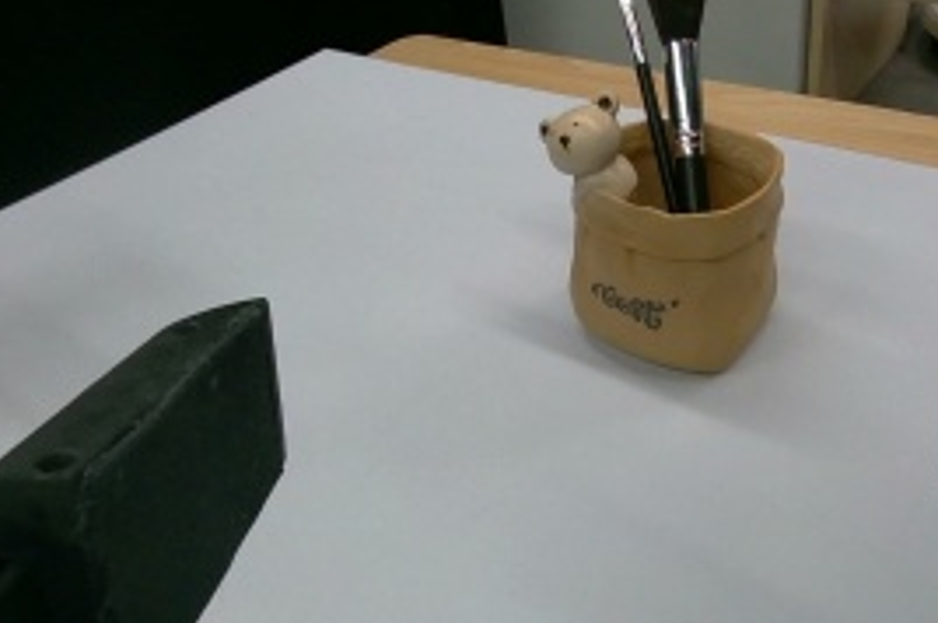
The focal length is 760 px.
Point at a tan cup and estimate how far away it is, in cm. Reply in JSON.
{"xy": [673, 271], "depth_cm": 27.0}
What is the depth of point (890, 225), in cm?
36.1
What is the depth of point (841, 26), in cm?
153.4
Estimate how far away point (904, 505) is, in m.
0.244
